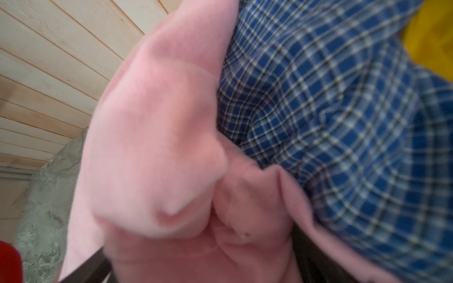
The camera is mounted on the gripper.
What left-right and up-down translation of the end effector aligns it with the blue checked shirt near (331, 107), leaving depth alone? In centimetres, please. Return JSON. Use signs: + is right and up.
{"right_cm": 4.7, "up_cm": 6.9}

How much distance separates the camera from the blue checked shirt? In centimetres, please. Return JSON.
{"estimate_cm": 6.4}

